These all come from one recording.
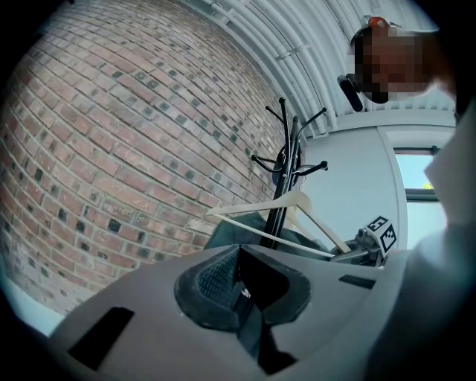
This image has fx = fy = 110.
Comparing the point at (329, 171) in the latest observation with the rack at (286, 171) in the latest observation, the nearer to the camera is the rack at (286, 171) in the latest observation.
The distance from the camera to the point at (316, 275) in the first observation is 4.3 cm.
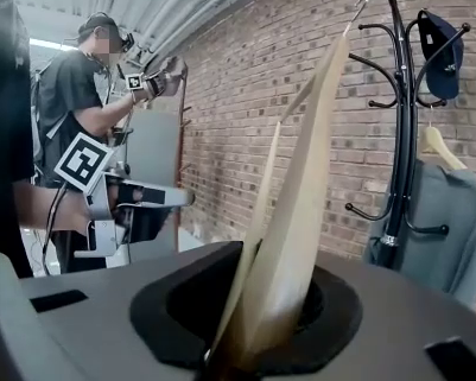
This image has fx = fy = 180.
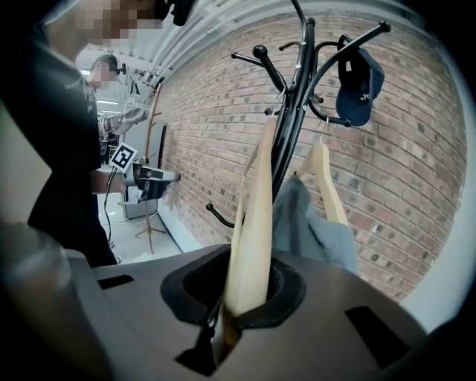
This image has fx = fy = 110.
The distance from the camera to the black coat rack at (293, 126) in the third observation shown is 18.6 cm.
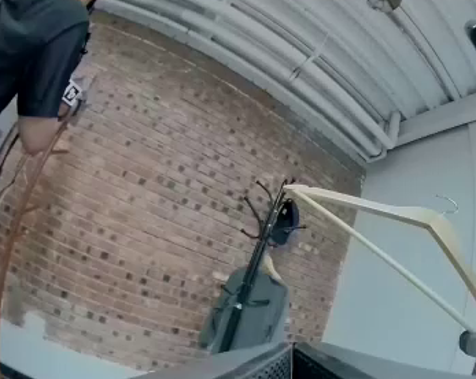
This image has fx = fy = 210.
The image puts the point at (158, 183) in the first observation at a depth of 35.1 cm.
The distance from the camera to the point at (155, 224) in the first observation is 34.1 cm.
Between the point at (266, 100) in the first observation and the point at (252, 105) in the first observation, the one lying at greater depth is the point at (266, 100) in the first observation.
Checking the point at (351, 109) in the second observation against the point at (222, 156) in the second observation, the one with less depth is the point at (351, 109) in the second observation.
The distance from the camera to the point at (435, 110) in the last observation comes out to 128.3 cm.
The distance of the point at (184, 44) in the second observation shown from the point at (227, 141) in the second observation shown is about 152.3 cm.
